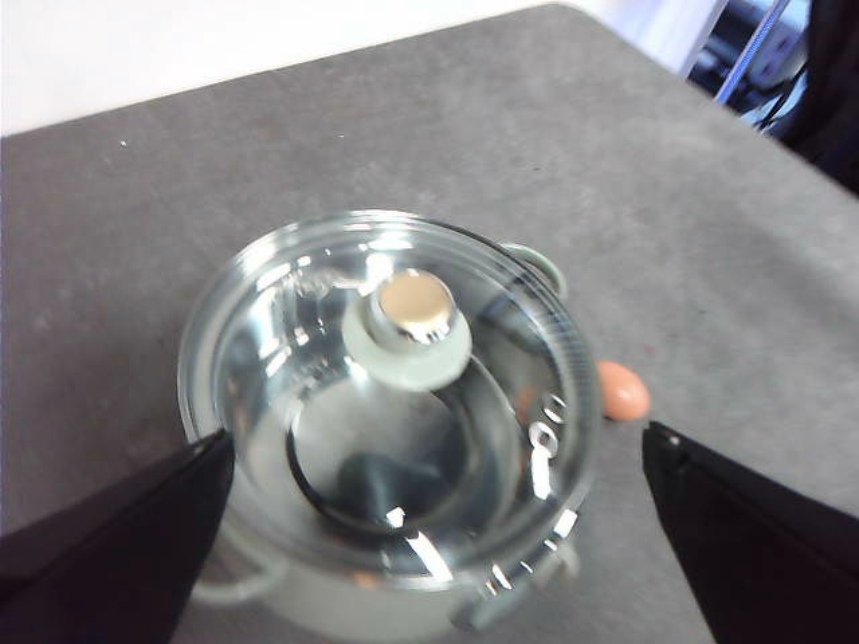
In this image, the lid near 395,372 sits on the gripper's left.
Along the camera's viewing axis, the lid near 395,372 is 316 mm out.
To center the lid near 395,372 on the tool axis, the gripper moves 23 mm to the left and 63 mm down.
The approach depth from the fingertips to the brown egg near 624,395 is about 339 mm.
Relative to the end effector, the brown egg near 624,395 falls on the right.
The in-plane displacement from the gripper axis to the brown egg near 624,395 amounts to 154 mm to the right and 162 mm down.
